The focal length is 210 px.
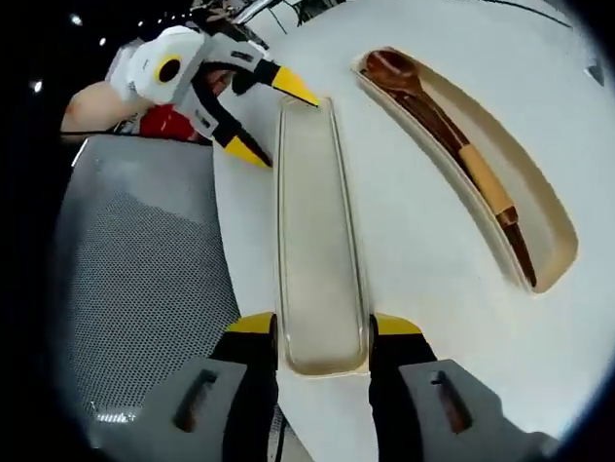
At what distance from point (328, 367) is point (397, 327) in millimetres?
55

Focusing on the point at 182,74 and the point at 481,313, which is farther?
the point at 182,74

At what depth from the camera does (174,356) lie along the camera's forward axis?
15.9 centimetres

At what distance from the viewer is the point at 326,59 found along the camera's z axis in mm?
205

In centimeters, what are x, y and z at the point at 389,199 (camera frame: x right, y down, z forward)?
(5.6, -2.1, 13.1)

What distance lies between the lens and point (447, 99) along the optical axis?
10.5 cm

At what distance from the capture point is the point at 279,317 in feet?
0.408

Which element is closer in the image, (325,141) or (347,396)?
(347,396)

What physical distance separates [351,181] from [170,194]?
24.6 centimetres

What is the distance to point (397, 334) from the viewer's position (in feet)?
0.261

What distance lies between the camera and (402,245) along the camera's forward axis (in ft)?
0.396

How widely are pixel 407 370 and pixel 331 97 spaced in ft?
0.746

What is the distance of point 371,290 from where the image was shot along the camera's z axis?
0.126m

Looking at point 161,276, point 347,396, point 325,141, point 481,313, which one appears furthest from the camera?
point 161,276

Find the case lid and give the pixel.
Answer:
(316, 240)

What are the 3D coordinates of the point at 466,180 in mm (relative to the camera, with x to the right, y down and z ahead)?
(89, -28, 88)

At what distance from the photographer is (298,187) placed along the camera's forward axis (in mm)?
155

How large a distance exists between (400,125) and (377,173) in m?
0.046

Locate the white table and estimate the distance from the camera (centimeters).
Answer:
(425, 268), 10.9 centimeters
